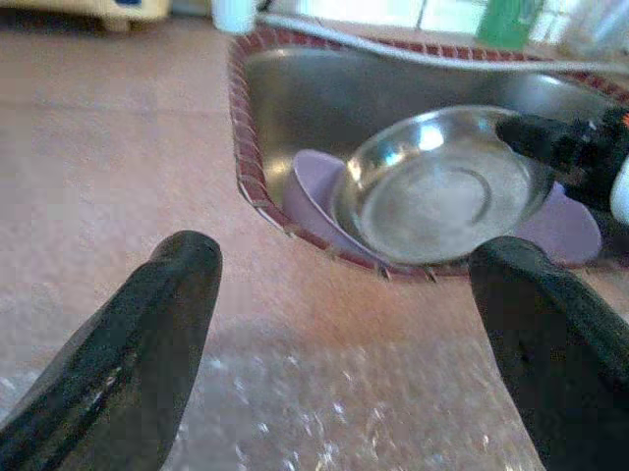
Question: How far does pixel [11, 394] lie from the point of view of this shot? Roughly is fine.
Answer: about 4 inches

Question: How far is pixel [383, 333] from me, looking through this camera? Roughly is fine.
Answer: about 6 inches

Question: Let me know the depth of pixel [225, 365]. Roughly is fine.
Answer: about 5 inches

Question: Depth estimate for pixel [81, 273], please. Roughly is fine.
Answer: about 6 inches

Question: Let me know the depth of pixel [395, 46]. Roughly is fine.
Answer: about 17 inches

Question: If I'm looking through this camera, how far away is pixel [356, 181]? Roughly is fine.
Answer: about 13 inches

